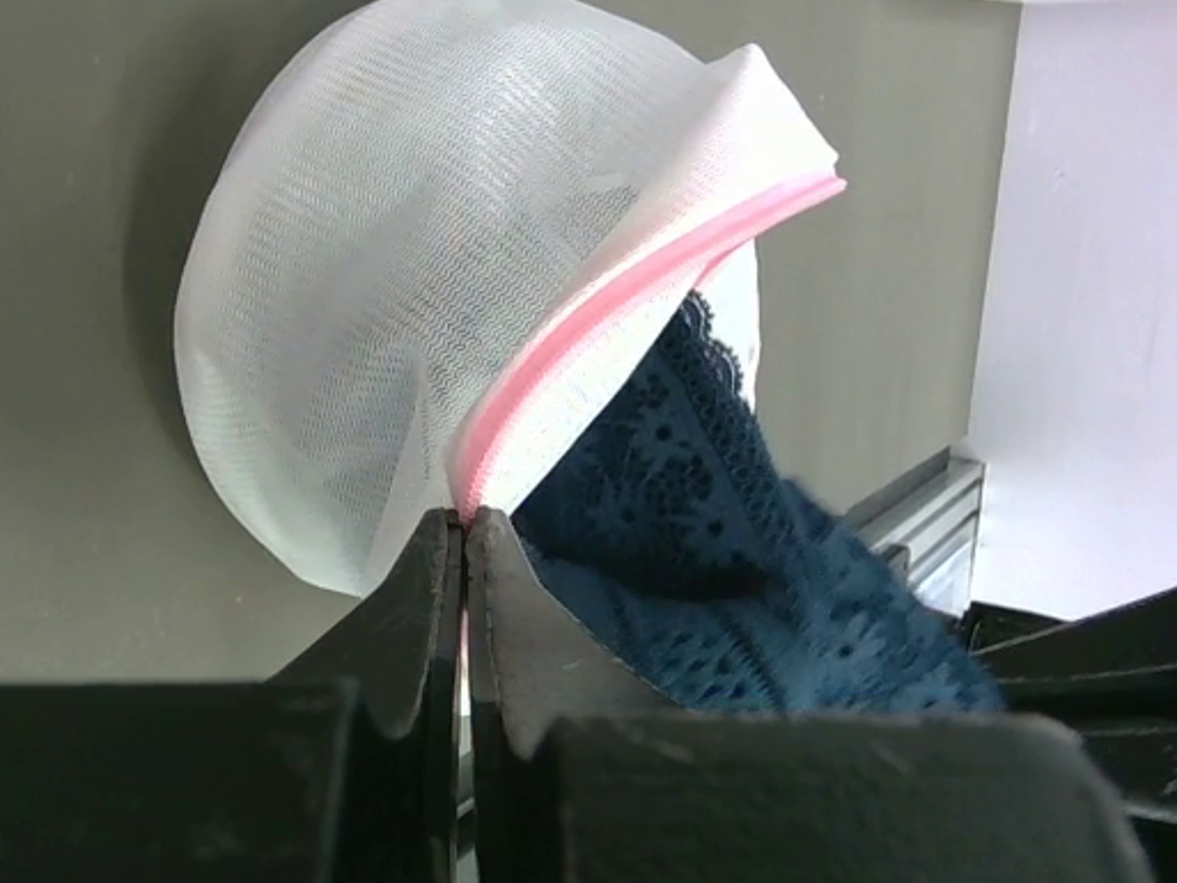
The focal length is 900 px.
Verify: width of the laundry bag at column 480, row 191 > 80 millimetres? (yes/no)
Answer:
yes
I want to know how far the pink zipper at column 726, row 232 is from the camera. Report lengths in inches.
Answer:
The camera is 5.7 inches from the pink zipper at column 726, row 232.
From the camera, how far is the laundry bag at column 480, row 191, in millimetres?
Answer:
Maybe 173 millimetres.
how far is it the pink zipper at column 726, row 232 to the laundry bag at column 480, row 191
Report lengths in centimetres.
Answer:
Estimated: 5.1 centimetres.
